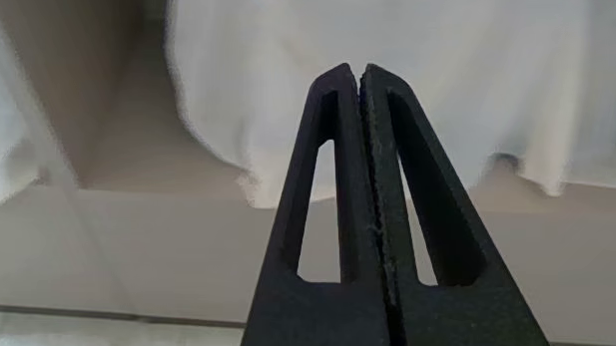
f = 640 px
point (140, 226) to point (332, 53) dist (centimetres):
38.2
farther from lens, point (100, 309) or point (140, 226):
point (100, 309)
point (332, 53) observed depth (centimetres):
71.0
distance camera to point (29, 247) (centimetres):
97.7
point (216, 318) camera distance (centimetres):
111.6
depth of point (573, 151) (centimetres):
80.5
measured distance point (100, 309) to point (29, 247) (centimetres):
19.9
